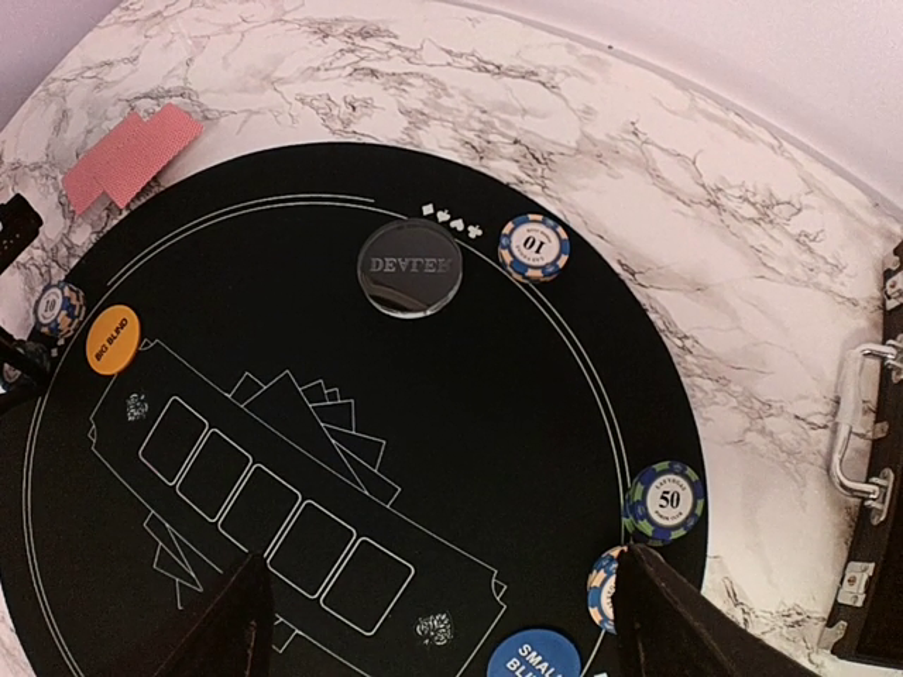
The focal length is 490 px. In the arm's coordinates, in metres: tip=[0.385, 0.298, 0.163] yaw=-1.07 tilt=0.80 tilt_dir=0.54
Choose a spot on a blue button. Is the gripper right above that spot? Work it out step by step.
Blue button: at (531, 652)
Where the gripper would land: (455, 537)
Offset right in the picture ≈ 0.038 m
Offset up in the picture ≈ -0.064 m
Picture right, in the arm's axes = (cos(yaw), sin(yaw)) = (cos(-1.07), sin(-1.07)) = (0.480, -0.877)
Picture up, in the arm's axes = (-sin(yaw), cos(yaw)) = (0.877, 0.480)
Move = offset right × picture right + offset up × picture up = 0.038 × (0.480, -0.877) + (-0.064) × (0.877, 0.480) = (-0.038, -0.064) m
Goal = tip + move = (0.385, 0.298) + (-0.038, -0.064) = (0.347, 0.234) m
Distance to move = √((-0.038)² + (-0.064)²) = 0.074 m
Lined up (within 0.02 m)? 0.074 ≥ 0.02, so no
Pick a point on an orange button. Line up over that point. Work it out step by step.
Orange button: at (114, 337)
Where the gripper would land: (455, 537)
Offset right in the picture ≈ -0.224 m
Offset up in the picture ≈ 0.111 m
Picture right, in the arm's axes = (cos(yaw), sin(yaw)) = (cos(-1.07), sin(-1.07)) = (0.480, -0.877)
Picture up, in the arm's axes = (-sin(yaw), cos(yaw)) = (0.877, 0.480)
Move = offset right × picture right + offset up × picture up = -0.224 × (0.480, -0.877) + 0.111 × (0.877, 0.480) = (-0.010, 0.250) m
Goal = tip + move = (0.385, 0.298) + (-0.010, 0.250) = (0.375, 0.548) m
Distance to move = √((-0.010)² + 0.250²) = 0.250 m
Already lined up (within 0.02 m)? 0.250 ≥ 0.02, so no
